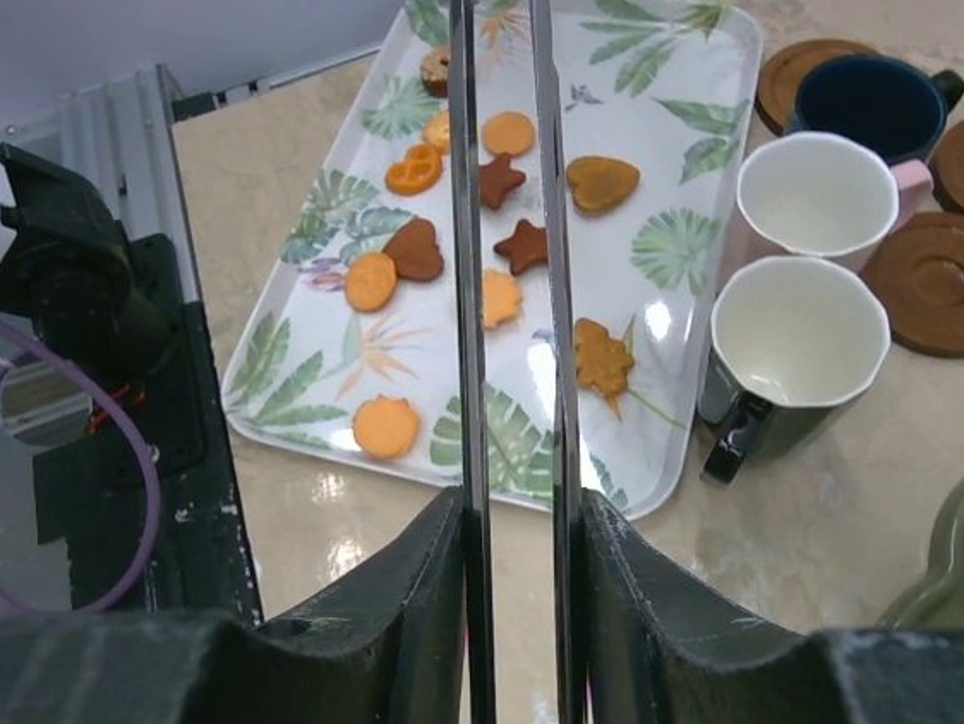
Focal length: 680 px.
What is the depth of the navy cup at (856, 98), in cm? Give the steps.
Real size: about 8.7 cm
Endpoints: (802, 82), (943, 125)
Size in the image = sqrt((943 - 802)^2 + (125 - 82)^2) = 147 px
Depth = focal length * real size / size in the image = 680 * 8.7 / 147 = 40.2 cm
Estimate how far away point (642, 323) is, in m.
0.449
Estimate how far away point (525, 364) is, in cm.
44.4
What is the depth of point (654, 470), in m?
0.412
